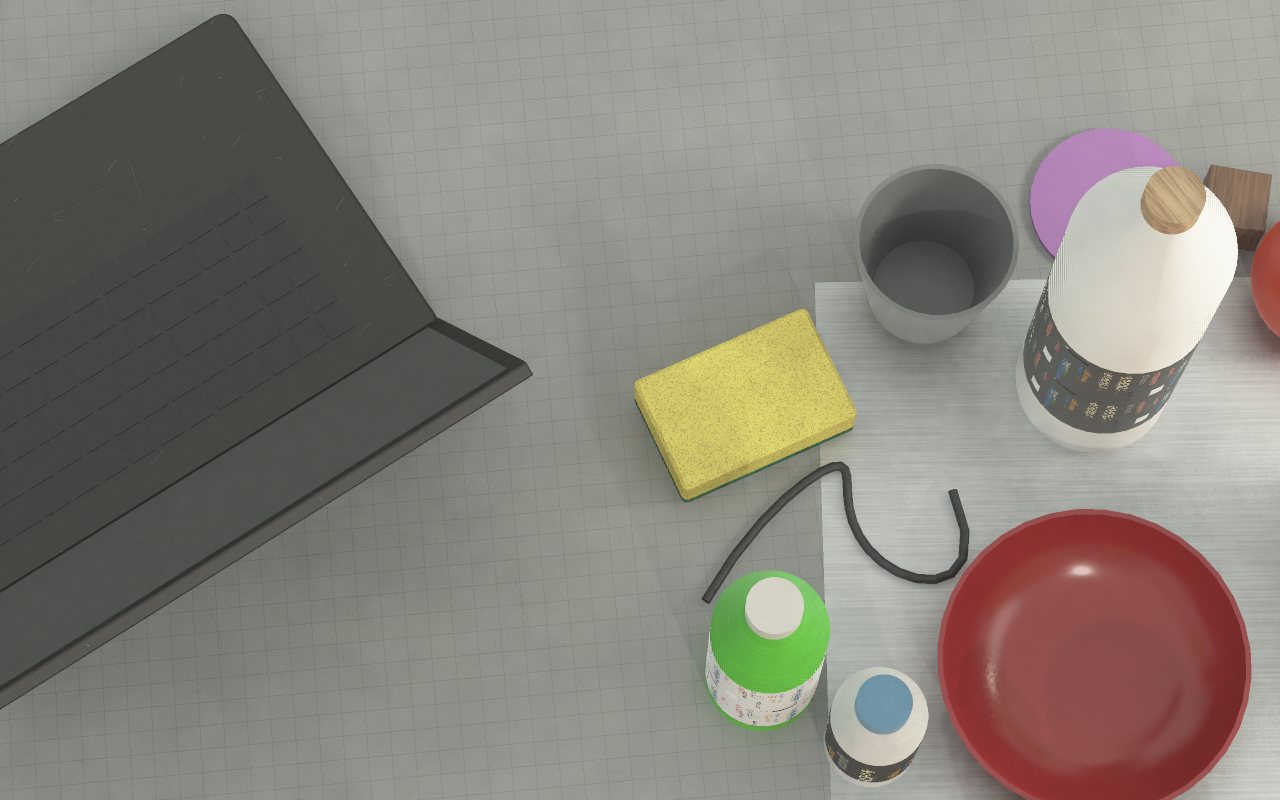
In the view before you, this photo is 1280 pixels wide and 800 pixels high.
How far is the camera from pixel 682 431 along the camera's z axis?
6.400 ft

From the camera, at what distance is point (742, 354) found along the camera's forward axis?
196.4 cm

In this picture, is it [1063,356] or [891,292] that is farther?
[891,292]

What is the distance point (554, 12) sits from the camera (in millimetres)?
2058

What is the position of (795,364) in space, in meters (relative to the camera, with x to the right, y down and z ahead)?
(0.088, -0.020, 1.962)

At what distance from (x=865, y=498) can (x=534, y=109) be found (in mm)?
304

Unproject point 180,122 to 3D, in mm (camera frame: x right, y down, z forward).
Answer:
(-268, -162, 2023)

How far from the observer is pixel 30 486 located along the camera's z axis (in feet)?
6.428

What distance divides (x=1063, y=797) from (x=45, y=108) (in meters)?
0.713

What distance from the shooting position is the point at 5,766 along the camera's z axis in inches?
75.86

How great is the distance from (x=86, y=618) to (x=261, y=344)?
0.853 feet

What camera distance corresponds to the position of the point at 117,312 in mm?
1989

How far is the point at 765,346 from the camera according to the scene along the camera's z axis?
77.38 inches

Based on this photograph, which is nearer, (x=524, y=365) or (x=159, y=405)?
(x=524, y=365)

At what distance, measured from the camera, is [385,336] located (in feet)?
6.519

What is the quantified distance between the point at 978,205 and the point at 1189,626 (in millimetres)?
264
